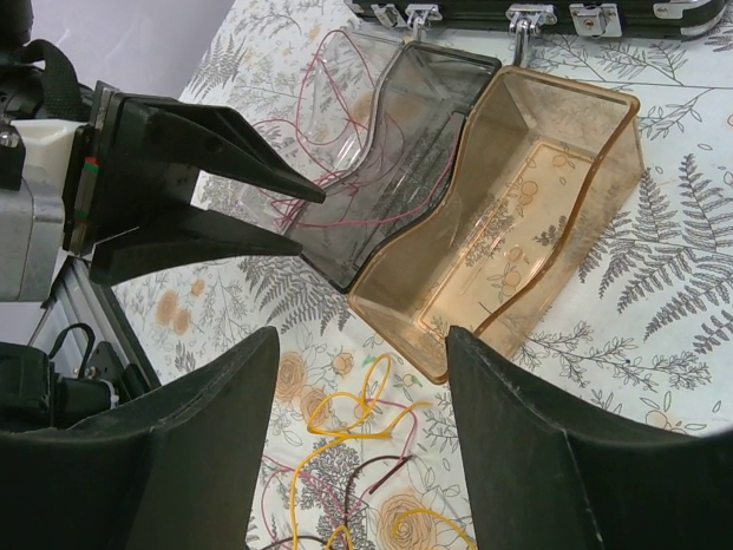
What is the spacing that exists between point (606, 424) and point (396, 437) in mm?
240

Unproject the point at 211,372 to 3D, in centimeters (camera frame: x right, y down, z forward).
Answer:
(-3.4, 2.1, 10.2)

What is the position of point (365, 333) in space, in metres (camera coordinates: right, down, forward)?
(-0.001, 0.042, 0.337)

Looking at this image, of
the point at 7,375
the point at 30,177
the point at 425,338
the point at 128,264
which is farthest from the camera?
the point at 7,375

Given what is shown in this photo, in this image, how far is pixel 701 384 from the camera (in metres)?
0.213

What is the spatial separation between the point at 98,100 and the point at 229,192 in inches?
12.21

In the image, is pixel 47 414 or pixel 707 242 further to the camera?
pixel 47 414

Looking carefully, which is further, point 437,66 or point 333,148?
point 333,148

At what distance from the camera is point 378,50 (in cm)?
42.5

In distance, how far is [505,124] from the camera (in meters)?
0.280

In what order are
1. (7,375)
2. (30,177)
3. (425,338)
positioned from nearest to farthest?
(30,177) < (425,338) < (7,375)

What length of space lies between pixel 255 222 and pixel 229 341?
119 mm

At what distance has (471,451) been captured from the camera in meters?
0.114

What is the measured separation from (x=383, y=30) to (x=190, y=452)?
441mm

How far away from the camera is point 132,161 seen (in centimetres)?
21.1

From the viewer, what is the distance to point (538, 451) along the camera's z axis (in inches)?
2.76

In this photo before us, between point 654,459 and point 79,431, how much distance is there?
0.073 m

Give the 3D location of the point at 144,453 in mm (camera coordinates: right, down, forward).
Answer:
(-29, 23, 60)

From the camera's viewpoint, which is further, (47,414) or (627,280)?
(47,414)

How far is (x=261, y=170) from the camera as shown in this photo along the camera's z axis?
9.80 inches

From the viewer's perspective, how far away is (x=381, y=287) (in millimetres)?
282

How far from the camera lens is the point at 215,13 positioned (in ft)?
2.264

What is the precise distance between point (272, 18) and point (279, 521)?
548 millimetres
